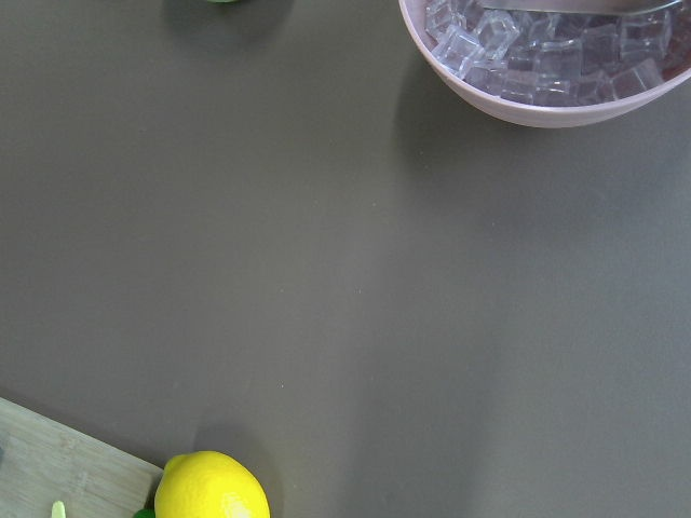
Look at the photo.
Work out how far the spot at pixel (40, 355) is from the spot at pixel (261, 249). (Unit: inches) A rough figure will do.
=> I'd say 9 inches.
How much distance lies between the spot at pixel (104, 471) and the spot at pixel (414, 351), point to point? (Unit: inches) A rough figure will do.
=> That's roughly 11 inches.
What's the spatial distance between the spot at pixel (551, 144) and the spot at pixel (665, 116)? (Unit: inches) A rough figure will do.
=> Approximately 3 inches.
